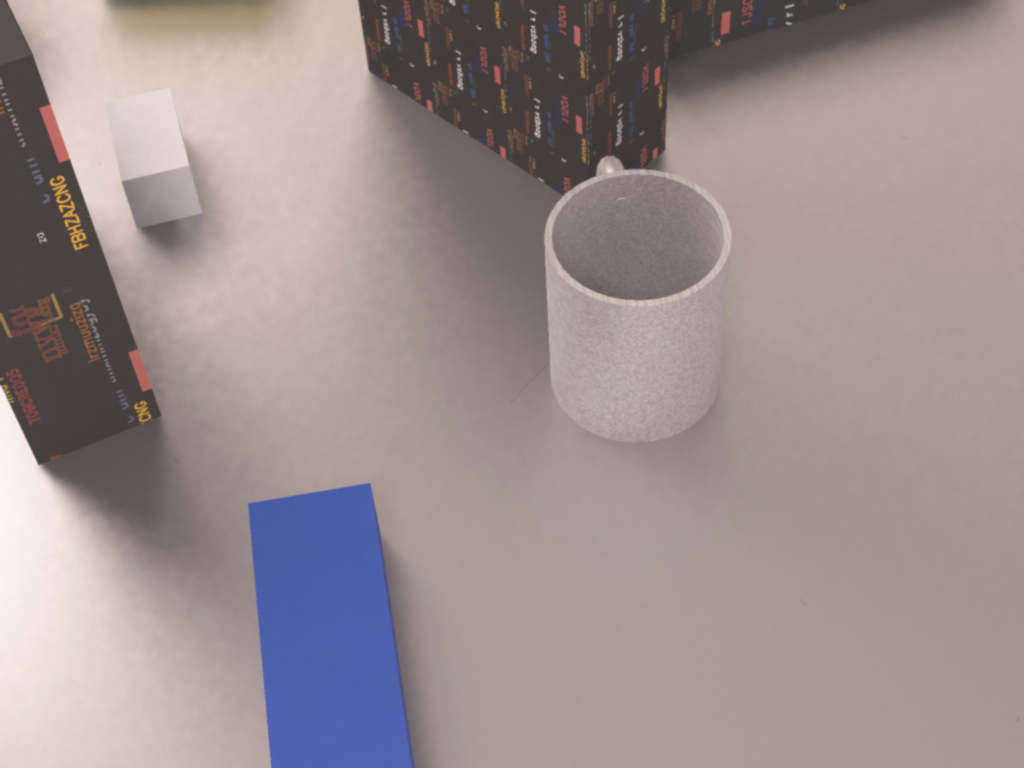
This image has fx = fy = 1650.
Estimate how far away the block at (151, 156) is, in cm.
85.7
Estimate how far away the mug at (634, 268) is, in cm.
72.2
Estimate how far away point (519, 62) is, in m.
0.778
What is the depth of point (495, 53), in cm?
78.8
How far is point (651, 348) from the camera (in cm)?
67.7
